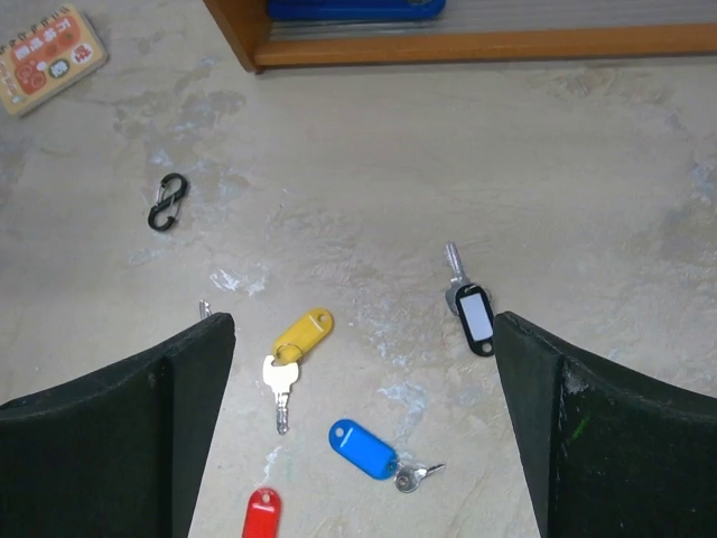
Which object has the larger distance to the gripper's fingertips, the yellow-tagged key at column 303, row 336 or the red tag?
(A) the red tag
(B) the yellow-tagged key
A
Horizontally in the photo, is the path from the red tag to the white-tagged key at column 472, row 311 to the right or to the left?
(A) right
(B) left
A
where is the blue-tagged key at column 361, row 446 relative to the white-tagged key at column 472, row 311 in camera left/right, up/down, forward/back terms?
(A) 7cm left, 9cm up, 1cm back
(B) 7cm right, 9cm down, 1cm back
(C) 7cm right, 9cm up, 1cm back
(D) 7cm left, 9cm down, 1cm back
D
